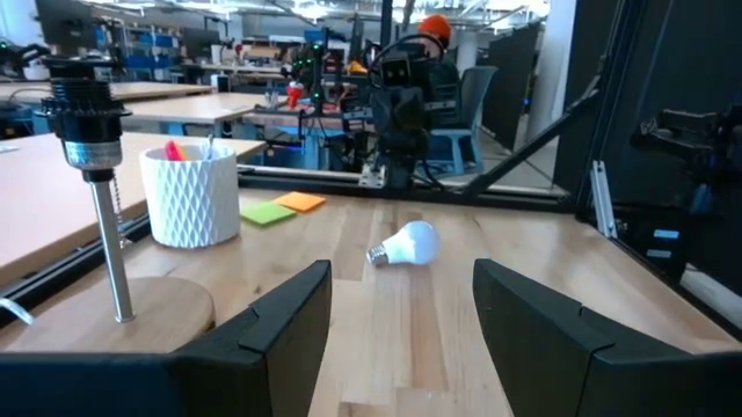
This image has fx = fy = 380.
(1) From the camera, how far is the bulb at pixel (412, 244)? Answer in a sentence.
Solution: The distance from the camera to the bulb at pixel (412, 244) is 19.1 inches.
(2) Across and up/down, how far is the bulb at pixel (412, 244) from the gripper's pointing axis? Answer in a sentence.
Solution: To line the gripper up with the bulb at pixel (412, 244) in its own frame, it should move 1.5 inches right and 5.9 inches down.
